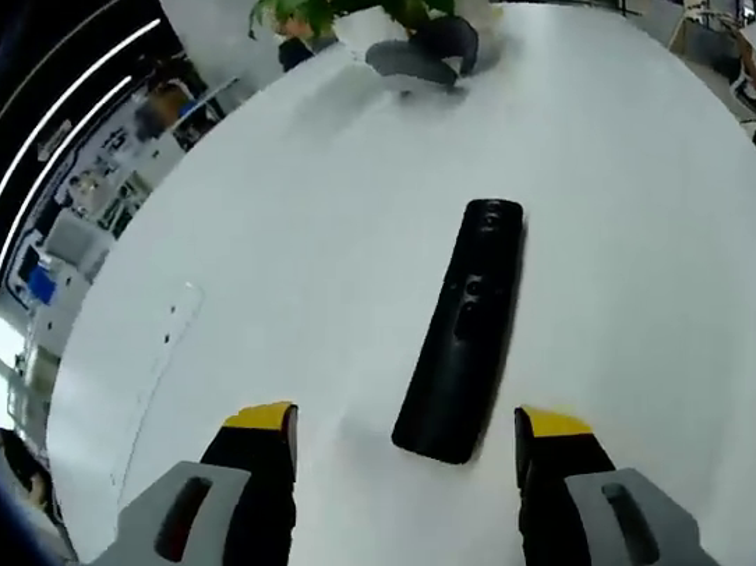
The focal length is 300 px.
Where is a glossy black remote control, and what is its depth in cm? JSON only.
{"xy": [462, 332], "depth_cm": 14.5}
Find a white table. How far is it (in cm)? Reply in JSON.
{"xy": [646, 251], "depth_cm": 14.8}
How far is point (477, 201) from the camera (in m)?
0.192
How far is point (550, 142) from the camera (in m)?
0.228
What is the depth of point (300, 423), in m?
0.146
